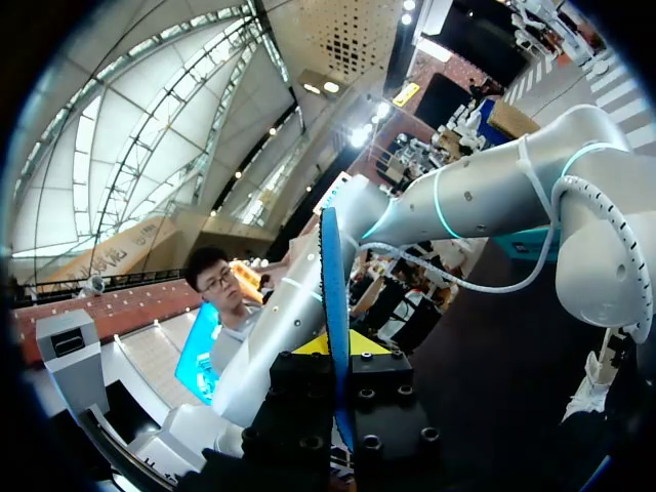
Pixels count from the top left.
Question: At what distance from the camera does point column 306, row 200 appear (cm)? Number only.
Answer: 699

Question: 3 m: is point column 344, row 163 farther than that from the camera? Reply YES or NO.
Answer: YES

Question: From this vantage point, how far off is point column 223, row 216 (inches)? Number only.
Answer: 213

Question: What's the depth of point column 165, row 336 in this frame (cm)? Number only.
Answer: 200

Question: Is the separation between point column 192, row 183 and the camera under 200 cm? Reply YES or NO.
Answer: NO

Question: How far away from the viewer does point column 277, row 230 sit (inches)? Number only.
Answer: 284

